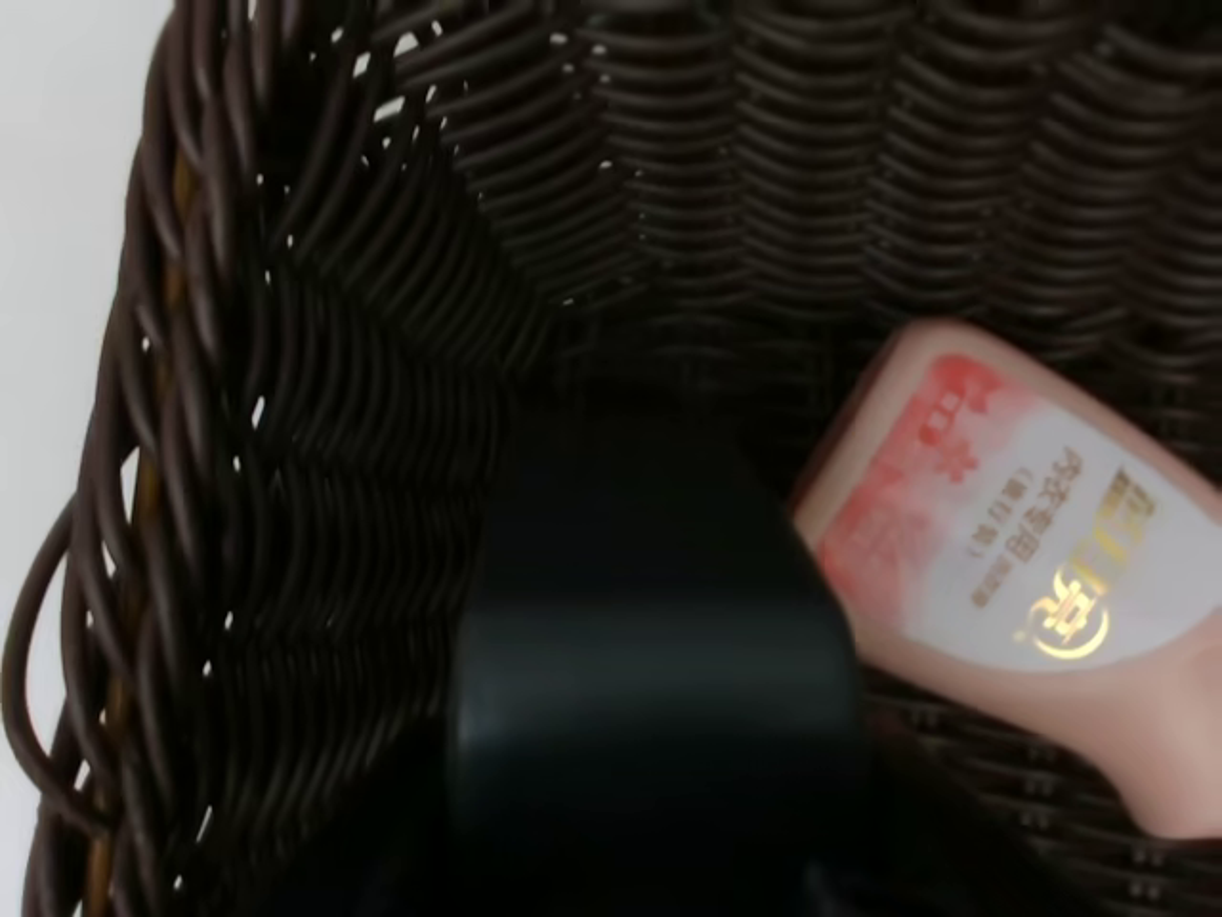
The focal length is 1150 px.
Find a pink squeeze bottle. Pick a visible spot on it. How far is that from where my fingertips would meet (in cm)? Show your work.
Where the fingertips would meet: at (652, 746), depth ≈ 12.4 cm
Pink squeeze bottle: at (1041, 574), depth ≈ 18.2 cm
Forward = object depth - fingertip depth = 18.2 - 12.4 = 5.8 cm
Right of the fingertips ≈ 6.2 cm
Down from the fingertips ≈ -1.3 cm
Distance = sqrt(forward^2 + right^2 + down^2) = sqrt(5.8^2 + 6.2^2 + (-1.3)^2) = 8.6 cm
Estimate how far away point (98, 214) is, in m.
0.217
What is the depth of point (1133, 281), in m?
0.194
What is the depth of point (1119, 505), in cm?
18.2
